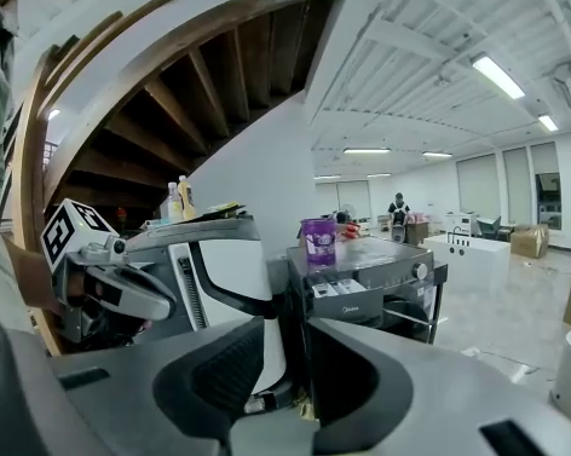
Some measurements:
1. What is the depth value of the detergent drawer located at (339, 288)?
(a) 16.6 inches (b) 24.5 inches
b
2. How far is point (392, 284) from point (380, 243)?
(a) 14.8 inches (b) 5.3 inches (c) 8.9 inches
a
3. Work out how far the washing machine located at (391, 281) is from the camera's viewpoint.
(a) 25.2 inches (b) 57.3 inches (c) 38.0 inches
a
